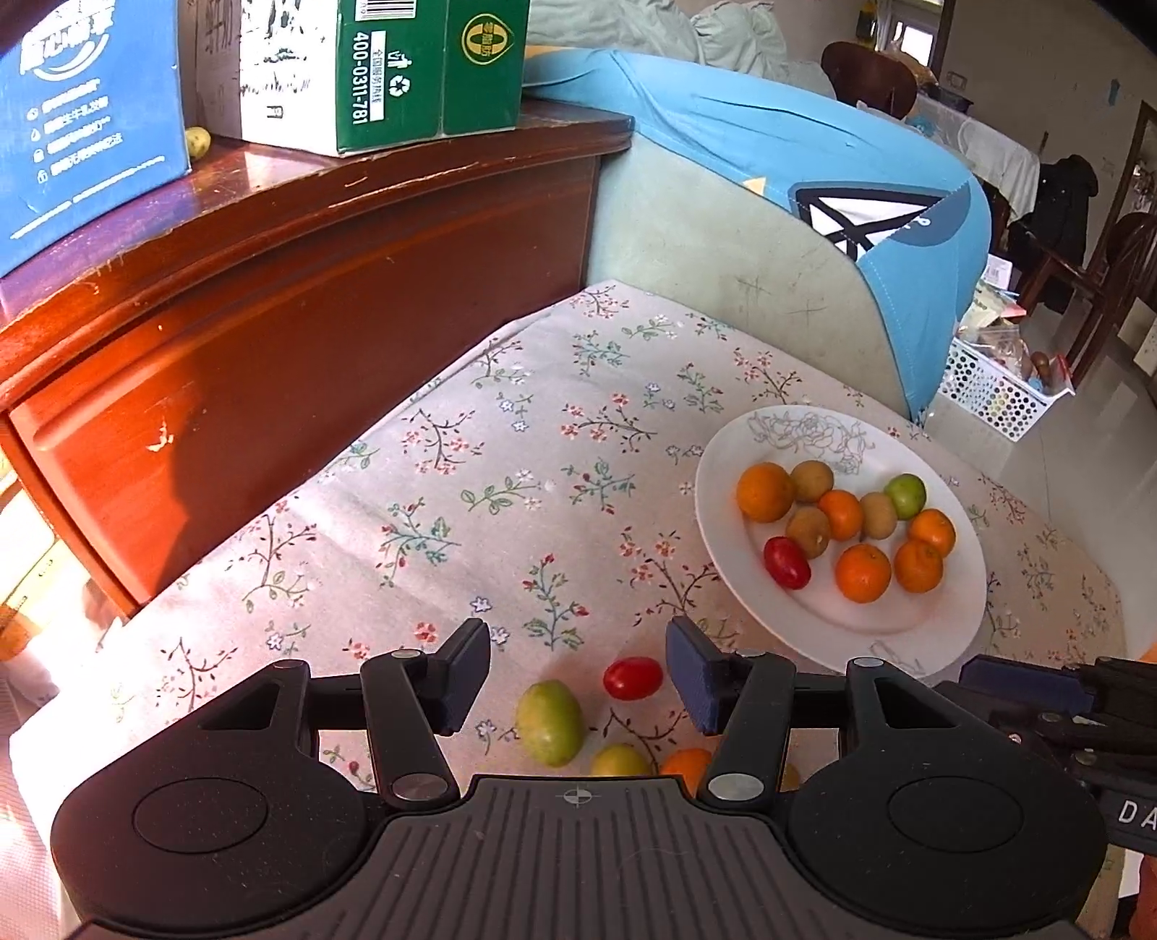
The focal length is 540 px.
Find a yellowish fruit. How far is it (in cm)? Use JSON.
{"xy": [619, 758], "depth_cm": 19.4}
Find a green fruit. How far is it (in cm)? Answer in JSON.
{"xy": [549, 721], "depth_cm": 19.8}
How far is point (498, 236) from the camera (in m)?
0.34
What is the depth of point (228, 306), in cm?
20.0
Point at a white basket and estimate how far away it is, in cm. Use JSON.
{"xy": [997, 390], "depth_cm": 97.0}
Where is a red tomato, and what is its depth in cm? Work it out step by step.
Location: (633, 678)
Opposite edges: (633, 656), (633, 701)
Span in the image = 701 − 656 = 45 px
Actual span ≈ 2.0 cm
Distance from the camera = focal length × actual span ÷ span in the image = 540 × 2.0 ÷ 45 = 24.0 cm
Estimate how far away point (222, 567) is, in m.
0.24
